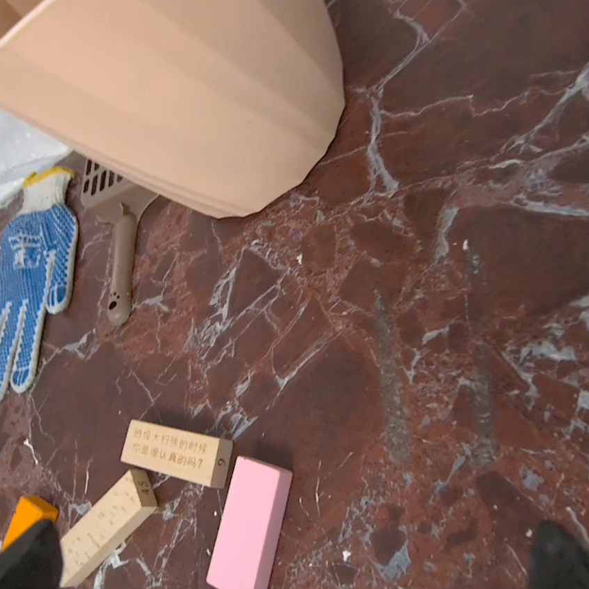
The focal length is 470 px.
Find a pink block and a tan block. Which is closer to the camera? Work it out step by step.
Pink block: pixel (257, 490), depth ≈ 25.0 cm
Tan block: pixel (188, 456), depth ≈ 28.0 cm
Comparison: 25.0 < 28.0
Answer: pink block
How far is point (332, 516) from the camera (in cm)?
24.0
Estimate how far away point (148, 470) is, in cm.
29.2
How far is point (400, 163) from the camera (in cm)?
29.4
